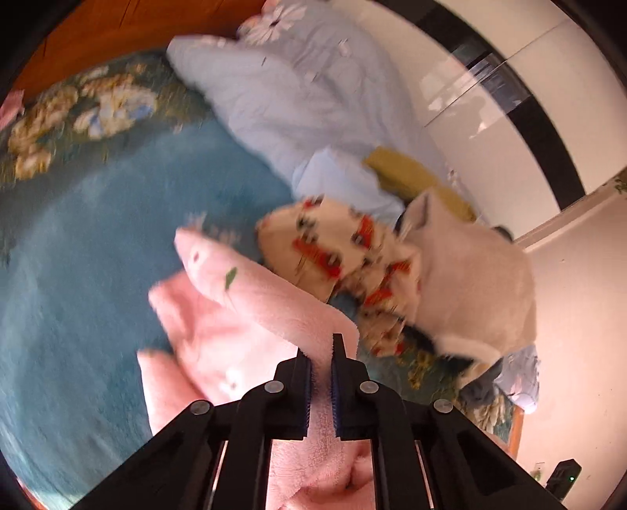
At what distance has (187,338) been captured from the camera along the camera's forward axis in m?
0.222

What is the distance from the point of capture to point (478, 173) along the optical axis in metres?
1.215

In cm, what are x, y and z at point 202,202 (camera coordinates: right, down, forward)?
(-17.9, -11.5, 33.5)

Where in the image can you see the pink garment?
(250, 297)

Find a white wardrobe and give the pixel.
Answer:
(489, 98)

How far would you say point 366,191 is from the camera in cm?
37.3

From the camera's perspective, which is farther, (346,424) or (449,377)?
(449,377)

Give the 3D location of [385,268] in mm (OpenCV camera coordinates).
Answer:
(110, -13, 374)

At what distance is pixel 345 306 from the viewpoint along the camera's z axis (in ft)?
1.303

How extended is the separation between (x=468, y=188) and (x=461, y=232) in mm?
1268

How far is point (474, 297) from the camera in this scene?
1.242 ft

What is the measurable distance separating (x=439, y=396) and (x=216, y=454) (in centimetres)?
51.9

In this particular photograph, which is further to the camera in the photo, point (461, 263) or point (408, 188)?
point (408, 188)

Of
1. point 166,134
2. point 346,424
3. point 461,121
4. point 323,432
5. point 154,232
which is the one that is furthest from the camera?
point 461,121

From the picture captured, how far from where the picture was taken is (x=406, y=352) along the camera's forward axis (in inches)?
16.86

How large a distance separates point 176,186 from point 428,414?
41.0 cm

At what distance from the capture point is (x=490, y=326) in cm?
37.5

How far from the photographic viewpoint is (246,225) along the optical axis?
362 mm

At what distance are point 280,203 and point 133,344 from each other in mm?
325
